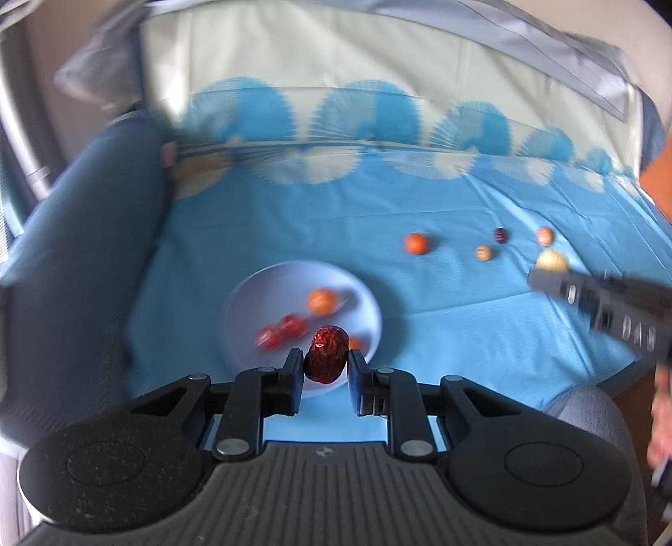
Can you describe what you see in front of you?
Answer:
My black gripper holds a wrinkled dark red date over a pale plate of small red and orange fruit-like objects on a blue cloth, with more small round objects scattered to the right and part of another black gripper at the right edge.
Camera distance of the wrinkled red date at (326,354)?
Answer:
137 mm
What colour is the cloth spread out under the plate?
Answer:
Light blue
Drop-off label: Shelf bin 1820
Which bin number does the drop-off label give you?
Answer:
Bin 1820
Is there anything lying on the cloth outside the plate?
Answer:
Yes, several small round objects
